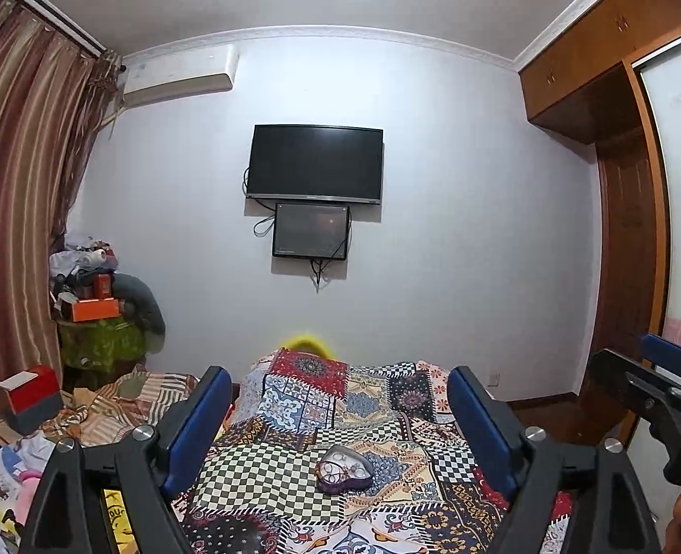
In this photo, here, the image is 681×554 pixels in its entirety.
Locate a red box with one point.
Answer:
(32,397)

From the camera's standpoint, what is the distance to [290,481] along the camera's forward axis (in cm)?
45.0

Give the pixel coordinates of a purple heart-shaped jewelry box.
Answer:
(344, 475)

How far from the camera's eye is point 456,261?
1.722 m

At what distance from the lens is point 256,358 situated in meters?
1.722

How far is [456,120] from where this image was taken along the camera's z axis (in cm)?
167.2

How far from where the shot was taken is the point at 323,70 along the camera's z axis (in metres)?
1.628

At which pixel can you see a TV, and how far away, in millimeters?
(314,164), 1592 millimeters

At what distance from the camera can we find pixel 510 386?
180.4 cm

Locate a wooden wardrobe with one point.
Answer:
[638, 216]

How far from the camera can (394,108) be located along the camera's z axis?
5.438 feet

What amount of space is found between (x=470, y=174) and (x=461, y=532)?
1.828 metres

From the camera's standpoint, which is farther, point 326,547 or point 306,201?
point 306,201

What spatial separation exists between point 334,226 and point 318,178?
27.5 centimetres

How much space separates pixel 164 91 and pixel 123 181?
0.678 m

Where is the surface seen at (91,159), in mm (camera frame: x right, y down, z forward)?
(-1850, -900, 1591)

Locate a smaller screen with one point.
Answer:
[311, 230]

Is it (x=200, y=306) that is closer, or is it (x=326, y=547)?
(x=326, y=547)

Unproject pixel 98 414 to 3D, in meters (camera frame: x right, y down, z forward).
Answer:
(-0.802, 0.446, 0.700)

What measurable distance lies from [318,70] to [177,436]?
2069mm

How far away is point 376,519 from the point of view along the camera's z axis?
33.9cm

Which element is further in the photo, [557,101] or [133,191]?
[133,191]
